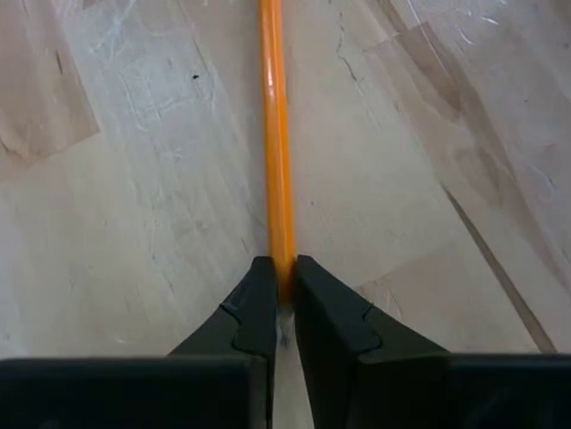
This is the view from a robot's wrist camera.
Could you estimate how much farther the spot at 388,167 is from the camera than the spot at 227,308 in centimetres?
2.9
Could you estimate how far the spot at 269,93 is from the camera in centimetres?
10.4
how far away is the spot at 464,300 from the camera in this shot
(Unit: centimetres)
9.8
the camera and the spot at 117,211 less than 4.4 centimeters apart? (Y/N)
N
